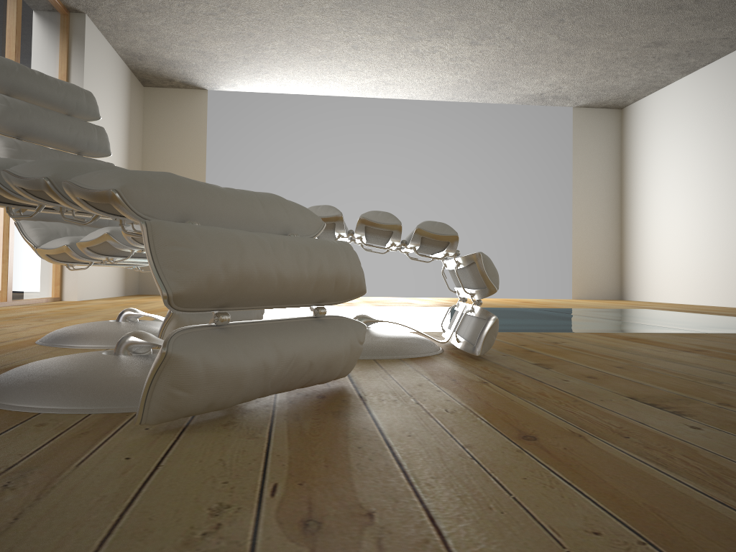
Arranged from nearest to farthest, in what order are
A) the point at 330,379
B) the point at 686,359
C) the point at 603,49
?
the point at 330,379 → the point at 686,359 → the point at 603,49

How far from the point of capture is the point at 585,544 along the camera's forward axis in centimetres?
54

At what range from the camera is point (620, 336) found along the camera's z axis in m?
2.64

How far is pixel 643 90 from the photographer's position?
740 cm

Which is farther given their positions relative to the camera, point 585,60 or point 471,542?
point 585,60

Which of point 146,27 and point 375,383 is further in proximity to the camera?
point 146,27

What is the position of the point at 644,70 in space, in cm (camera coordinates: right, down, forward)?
(290, -196, 669)

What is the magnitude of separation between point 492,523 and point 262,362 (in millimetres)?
520

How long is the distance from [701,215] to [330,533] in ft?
22.8

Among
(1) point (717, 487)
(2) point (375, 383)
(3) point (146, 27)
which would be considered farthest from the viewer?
(3) point (146, 27)

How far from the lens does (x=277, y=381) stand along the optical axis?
1064 millimetres

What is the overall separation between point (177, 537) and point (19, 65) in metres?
2.18

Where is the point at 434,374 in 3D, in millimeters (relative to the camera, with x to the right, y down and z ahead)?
(155, 275, 1487)

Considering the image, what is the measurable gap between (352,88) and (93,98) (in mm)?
5178

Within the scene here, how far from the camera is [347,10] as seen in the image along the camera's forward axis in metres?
5.30

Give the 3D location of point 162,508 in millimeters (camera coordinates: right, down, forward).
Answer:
(-196, 240, 607)

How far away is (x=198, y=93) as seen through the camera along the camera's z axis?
299 inches

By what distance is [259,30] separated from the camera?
575 cm

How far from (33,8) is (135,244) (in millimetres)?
3796

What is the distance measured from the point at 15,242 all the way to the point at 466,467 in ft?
15.0

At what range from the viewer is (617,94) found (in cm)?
755

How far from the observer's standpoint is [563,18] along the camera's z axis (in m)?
5.39

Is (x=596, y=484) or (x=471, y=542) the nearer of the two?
(x=471, y=542)
